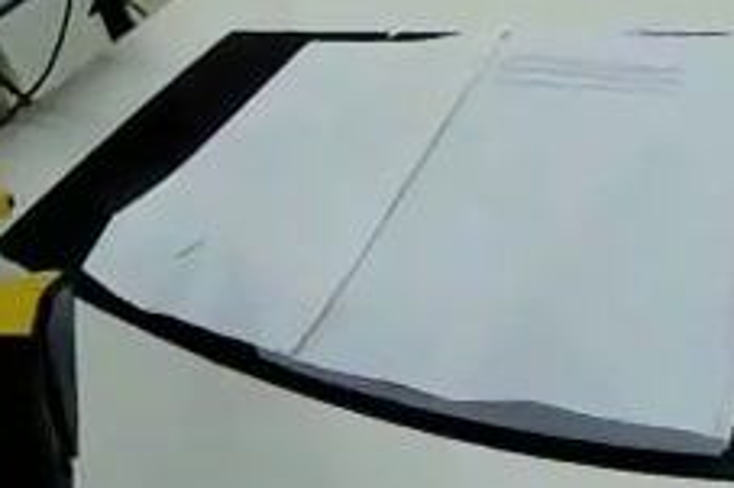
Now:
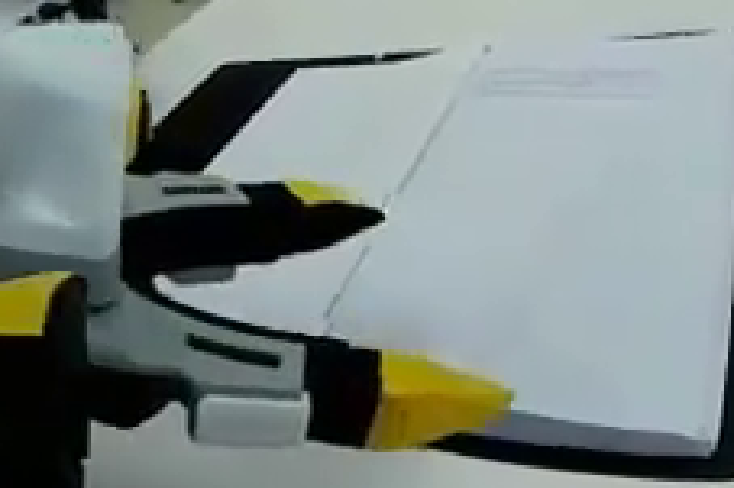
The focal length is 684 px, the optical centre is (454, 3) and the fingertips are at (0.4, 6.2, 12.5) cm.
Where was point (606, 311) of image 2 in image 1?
[622, 306]
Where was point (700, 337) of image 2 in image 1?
[714, 336]
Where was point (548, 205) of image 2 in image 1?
[564, 196]
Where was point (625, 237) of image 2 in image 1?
[642, 232]
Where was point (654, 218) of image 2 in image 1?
[671, 214]
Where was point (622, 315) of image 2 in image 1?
[638, 310]
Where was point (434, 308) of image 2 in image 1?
[445, 294]
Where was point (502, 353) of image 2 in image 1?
[516, 347]
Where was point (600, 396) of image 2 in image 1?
[614, 391]
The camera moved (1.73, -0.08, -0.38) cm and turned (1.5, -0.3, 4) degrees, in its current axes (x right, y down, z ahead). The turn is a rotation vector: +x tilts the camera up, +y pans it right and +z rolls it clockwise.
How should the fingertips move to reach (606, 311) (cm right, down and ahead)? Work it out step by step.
In image 1: (622, 306)
Lens distortion: too large to triangulate
Depth ≈ 26.2 cm
Right of the camera ≈ 6.4 cm
Down from the camera ≈ 13.0 cm
From the fingertips = (right, down, depth) − fingertips = (6.4, 13.0, 26.2) − (0.4, 6.2, 12.5) = (6.0, 6.8, 13.7) cm
Would the fingertips close on that exact spot? no
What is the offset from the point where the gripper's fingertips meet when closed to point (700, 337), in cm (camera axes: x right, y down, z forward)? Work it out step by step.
In image 1: (714, 336)
Lens distortion: too large to triangulate
Depth ≈ 23.4 cm
Right of the camera ≈ 9.7 cm
Down from the camera ≈ 13.2 cm
From the fingertips = (right, down, depth) − fingertips = (9.7, 13.2, 23.4) − (0.4, 6.2, 12.5) = (9.3, 7.0, 10.9) cm
Would the fingertips close on that exact spot? no
